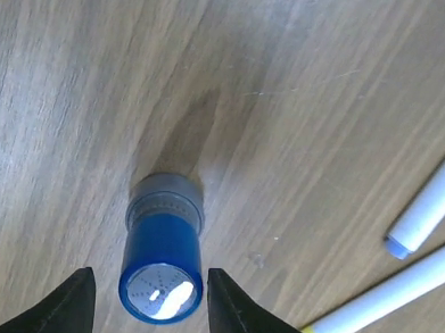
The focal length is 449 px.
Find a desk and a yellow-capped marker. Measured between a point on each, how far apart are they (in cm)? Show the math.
Desk: pixel (29, 150), depth ~ 18.8 cm
Yellow-capped marker: pixel (404, 288), depth ~ 20.6 cm
Difference in the image plane ~ 17.9 cm
Depth difference = 20.6 - 18.8 = 1.8 cm
Straight-line distance = sqrt(difference in the image plane**2 + depth difference**2) = sqrt(17.9**2 + 1.8**2) = 18.0 cm
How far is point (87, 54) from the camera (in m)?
0.169
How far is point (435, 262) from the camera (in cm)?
20.1
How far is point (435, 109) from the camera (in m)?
0.176
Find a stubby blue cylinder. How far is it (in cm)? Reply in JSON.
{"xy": [162, 254], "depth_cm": 13.9}
